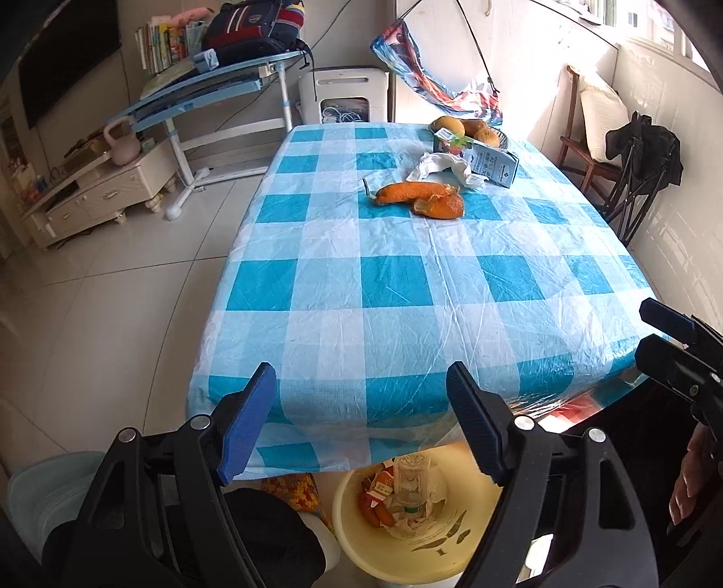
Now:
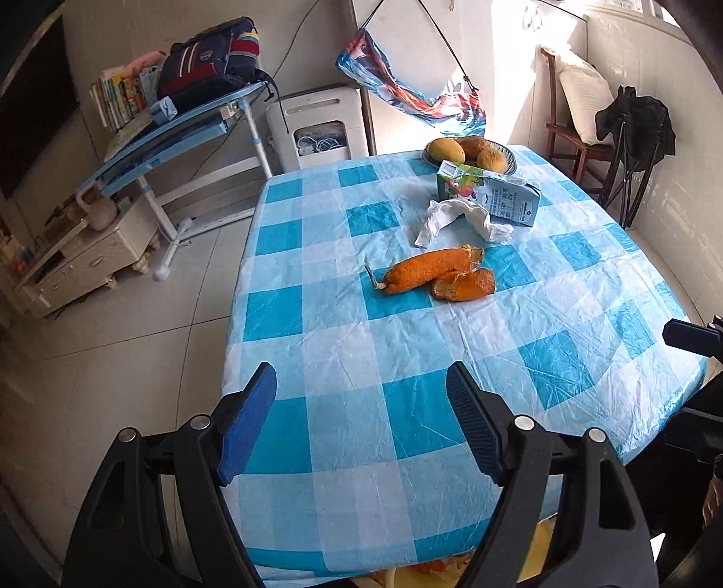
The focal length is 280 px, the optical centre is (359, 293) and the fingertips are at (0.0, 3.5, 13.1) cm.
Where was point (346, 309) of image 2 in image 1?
[343, 210]
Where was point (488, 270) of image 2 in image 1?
[459, 197]
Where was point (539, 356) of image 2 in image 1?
[494, 265]
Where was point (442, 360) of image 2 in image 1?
[411, 249]
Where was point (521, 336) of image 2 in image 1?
[481, 249]
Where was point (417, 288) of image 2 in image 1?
[400, 203]
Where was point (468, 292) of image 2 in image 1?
[441, 210]
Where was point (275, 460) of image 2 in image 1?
[260, 299]
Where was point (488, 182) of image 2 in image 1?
[475, 147]
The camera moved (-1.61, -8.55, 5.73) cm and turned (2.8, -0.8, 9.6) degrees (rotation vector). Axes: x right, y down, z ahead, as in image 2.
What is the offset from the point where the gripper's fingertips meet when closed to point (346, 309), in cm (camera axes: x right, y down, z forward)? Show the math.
Match in image 1: (343, 210)
Lens distortion: small
Without the rotation = (343, 210) rotated by (-2.8, 0.8, -9.6) degrees = (335, 228)
Disparity in y = 228 - 309 = -81 px
Pixels from centre = 228 - 293 = -65 px
Depth = (focal length * move down - pixels from centre * move ahead) / disparity = (280 * (-8.55) - (-65) * 5.73) / (-81) = (-2394 - (-372.45)) / (-81) = -2021.55 / (-81) = 25.0 cm
Right of the camera = (x - centre x) * depth / focal length = (346 - 359) * 25.0 / 280 = -1.2 cm
Down from the camera = (y - centre y) * depth / focal length = (309 - 293) * 25.0 / 280 = 1.4 cm
From the fingertips = (right, down, depth) - fingertips = (-1.2, 1.4, 25.0) - (0.0, 3.5, 13.1) = (-1.2, -2.1, 11.9) cm
Between the fingers? no
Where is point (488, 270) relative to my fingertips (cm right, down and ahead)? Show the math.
Match in image 1: (459, 197)
Lens distortion: too large to triangulate
Estimated depth: about 21.4 cm
Right of the camera: about 10.7 cm
Down from the camera: about -1.9 cm
From the fingertips = (right, down, depth) - fingertips = (10.7, -1.9, 21.4) - (0.0, 3.5, 13.1) = (10.7, -5.4, 8.3) cm
Between the fingers? no
